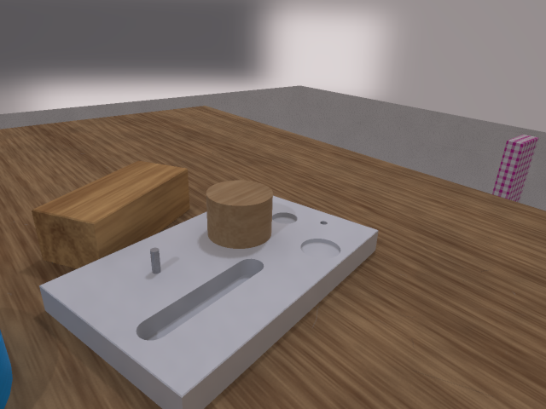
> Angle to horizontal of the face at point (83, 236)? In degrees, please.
About 90 deg.
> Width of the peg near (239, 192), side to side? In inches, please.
About 1.8 in.
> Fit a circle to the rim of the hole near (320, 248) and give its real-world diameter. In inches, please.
About 1.1 in.
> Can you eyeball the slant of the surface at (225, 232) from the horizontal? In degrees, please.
About 90 deg.
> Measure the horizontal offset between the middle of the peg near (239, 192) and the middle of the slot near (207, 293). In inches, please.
About 2.9 in.
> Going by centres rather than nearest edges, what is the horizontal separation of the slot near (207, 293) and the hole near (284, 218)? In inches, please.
About 4.3 in.
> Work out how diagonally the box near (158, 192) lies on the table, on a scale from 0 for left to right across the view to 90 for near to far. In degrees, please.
About 71 deg.
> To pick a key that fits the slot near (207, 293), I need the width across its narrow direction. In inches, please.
About 0.7 in.
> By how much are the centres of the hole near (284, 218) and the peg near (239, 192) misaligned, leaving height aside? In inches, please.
About 1.7 in.
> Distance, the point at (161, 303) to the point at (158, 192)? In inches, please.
About 4.7 in.
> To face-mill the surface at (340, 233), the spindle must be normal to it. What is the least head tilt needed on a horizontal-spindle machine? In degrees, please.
About 90 deg.
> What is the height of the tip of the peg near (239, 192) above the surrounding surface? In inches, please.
About 1.3 in.
